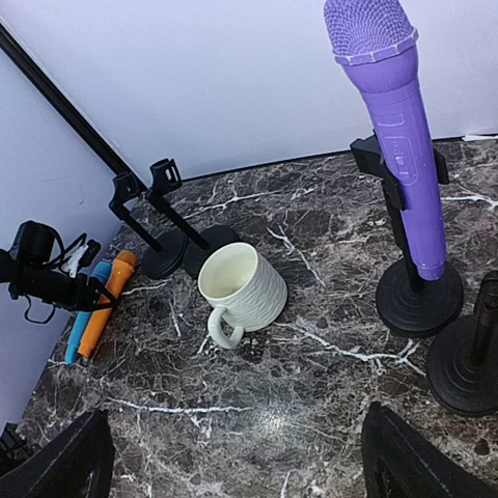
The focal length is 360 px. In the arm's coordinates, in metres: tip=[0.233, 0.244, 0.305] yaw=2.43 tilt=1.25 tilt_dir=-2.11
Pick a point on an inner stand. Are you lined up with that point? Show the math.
Inner stand: at (415, 306)
Where the gripper would land if lowered vertically: (380, 483)
Gap right in the picture ≈ 0.079 m
Gap up in the picture ≈ 0.179 m
Picture right, in the arm's axes = (cos(yaw), sin(yaw)) = (cos(2.43), sin(2.43)) = (-0.757, 0.653)
Picture up, in the arm's axes = (-sin(yaw), cos(yaw)) = (-0.653, -0.757)
Move = gap right · picture right + gap up · picture up = 0.079 · (-0.757, 0.653) + 0.179 · (-0.653, -0.757) = (-0.177, -0.084) m
New position = tip + move = (0.233, 0.244) + (-0.177, -0.084) = (0.056, 0.160) m
Length of the move = √((-0.177)² + (-0.084)²) = 0.196 m
Lined up (within 0.02 m)? 0.196 ≥ 0.02, so no
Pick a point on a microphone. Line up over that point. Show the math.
Microphone: at (374, 36)
Where the gripper would land if lowered vertically: (380, 483)
Gap right in the picture ≈ 0.093 m
Gap up in the picture ≈ 0.145 m
Picture right, in the arm's axes = (cos(yaw), sin(yaw)) = (cos(2.43), sin(2.43)) = (-0.757, 0.653)
Picture up, in the arm's axes = (-sin(yaw), cos(yaw)) = (-0.653, -0.757)
Move = gap right · picture right + gap up · picture up = 0.093 · (-0.757, 0.653) + 0.145 · (-0.653, -0.757) = (-0.165, -0.049) m
New position = tip + move = (0.233, 0.244) + (-0.165, -0.049) = (0.068, 0.195) m
Length of the move = √((-0.165)² + (-0.049)²) = 0.172 m
Lined up before moving (within 0.02 m)? 0.172 ≥ 0.02, so no
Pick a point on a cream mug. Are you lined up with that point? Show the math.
Cream mug: at (253, 303)
Where the gripper would land if lowered vertically: (380, 483)
Gap right in the picture ≈ -0.108 m
Gap up in the picture ≈ 0.232 m
Picture right, in the arm's axes = (cos(yaw), sin(yaw)) = (cos(2.43), sin(2.43)) = (-0.757, 0.653)
Picture up, in the arm's axes = (-sin(yaw), cos(yaw)) = (-0.653, -0.757)
Move = gap right · picture right + gap up · picture up = -0.108 · (-0.757, 0.653) + 0.232 · (-0.653, -0.757) = (-0.070, -0.246) m
New position = tip + move = (0.233, 0.244) + (-0.070, -0.246) = (0.163, -0.002) m
Length of the move = √((-0.070)² + (-0.246)²) = 0.256 m
Lined up (within 0.02 m)? 0.256 ≥ 0.02, so no
